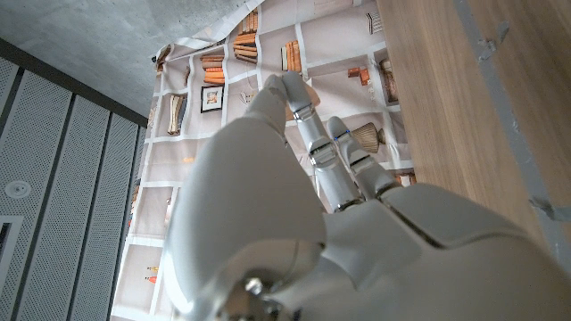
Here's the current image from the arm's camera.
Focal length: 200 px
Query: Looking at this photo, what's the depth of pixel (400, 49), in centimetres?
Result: 45.8 cm
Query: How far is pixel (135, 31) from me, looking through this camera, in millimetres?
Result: 885 mm
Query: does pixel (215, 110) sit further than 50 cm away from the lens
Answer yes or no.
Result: yes
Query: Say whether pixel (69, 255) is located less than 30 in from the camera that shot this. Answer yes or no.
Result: no
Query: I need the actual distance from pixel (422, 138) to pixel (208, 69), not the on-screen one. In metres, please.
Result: 0.744 m
